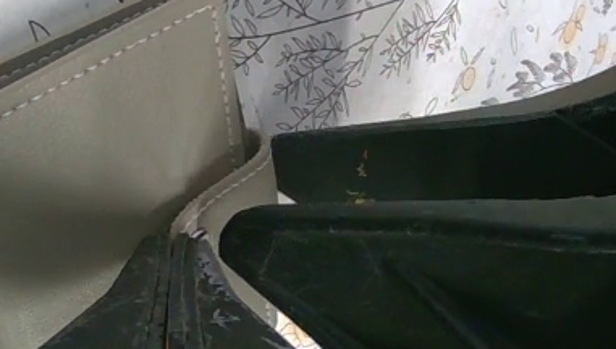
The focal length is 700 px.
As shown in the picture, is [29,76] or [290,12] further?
[290,12]

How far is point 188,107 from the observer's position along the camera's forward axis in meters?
0.14

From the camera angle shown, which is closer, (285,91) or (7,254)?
(7,254)

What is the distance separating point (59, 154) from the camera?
0.402ft

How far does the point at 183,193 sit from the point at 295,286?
0.03m

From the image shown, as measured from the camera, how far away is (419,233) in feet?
0.45

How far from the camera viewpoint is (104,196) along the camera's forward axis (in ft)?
0.44

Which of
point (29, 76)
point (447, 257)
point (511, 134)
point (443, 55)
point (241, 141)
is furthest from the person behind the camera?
point (443, 55)

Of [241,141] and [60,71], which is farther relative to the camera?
[241,141]

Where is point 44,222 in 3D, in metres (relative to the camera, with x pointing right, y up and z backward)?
(-0.050, -0.009, -0.125)

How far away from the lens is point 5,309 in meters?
0.13

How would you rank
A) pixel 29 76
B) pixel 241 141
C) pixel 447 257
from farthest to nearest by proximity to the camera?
1. pixel 241 141
2. pixel 447 257
3. pixel 29 76

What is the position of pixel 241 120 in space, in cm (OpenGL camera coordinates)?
(-1.5, 1.2, -15.8)

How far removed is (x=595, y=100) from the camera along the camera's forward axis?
0.588 ft

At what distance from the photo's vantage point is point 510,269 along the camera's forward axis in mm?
137

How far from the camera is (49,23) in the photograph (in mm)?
134

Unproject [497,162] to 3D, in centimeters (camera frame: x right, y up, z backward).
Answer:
(4.6, 0.3, -18.5)

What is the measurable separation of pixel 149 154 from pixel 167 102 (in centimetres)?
1.1

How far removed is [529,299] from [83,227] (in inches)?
3.39

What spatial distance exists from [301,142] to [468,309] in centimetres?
6.7

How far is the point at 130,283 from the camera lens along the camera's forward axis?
108mm

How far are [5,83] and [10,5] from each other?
16 millimetres

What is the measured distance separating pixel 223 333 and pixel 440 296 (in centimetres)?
6.3
